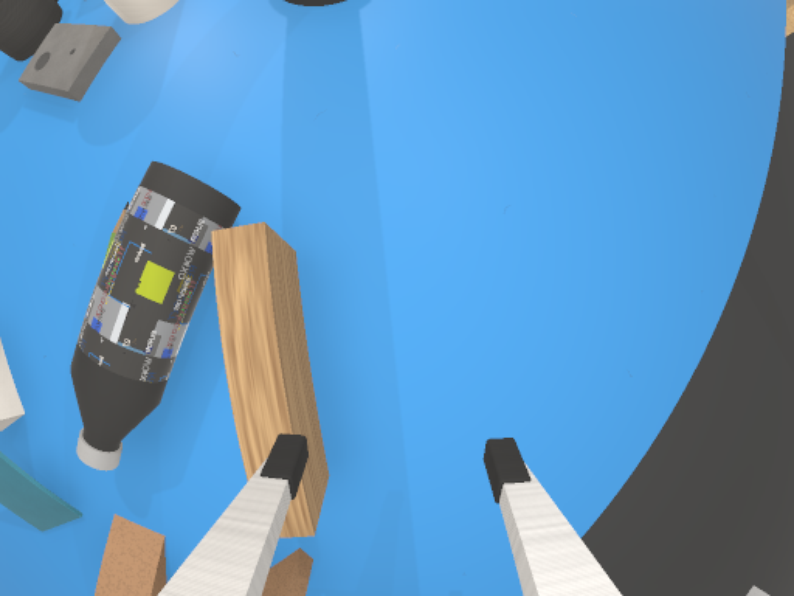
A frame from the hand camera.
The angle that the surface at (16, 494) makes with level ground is 36 degrees.
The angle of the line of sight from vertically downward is 5 degrees.
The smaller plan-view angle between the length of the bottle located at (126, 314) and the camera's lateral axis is 65 degrees.
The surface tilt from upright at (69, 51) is 89 degrees.
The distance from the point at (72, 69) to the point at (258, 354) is 0.300 m.
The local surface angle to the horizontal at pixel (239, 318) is 0 degrees.
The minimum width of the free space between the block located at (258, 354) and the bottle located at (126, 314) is 0.013 m.
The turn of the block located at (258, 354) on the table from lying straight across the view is 82 degrees.
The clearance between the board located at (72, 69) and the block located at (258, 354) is 0.225 m.
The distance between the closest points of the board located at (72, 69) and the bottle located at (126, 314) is 0.149 m.
